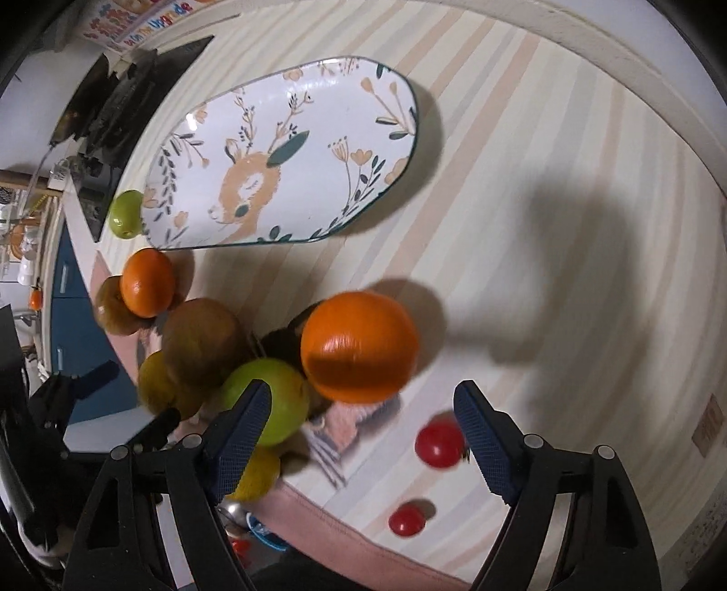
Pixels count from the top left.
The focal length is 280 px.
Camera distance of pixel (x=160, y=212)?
21.7 cm.
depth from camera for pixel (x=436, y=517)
16.2 cm.
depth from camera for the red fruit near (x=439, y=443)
14.1 cm.
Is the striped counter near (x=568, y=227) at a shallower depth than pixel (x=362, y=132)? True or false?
True.
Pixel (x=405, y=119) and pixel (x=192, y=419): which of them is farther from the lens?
Pixel (x=192, y=419).
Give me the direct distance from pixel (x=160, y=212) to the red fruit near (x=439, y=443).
31.0 cm.
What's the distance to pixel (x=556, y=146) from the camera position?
13.5 cm.
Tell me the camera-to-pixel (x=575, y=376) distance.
13.7 cm.
